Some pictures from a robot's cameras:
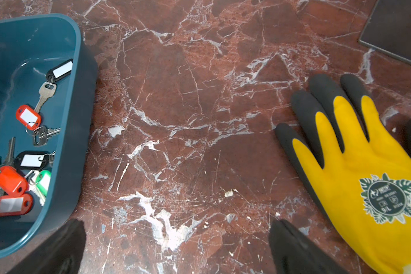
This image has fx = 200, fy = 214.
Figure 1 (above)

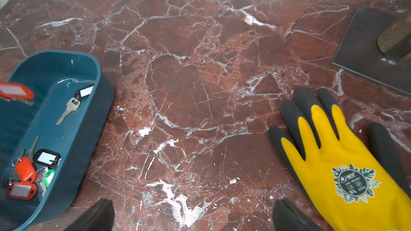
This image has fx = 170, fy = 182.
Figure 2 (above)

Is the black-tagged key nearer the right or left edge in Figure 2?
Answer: left
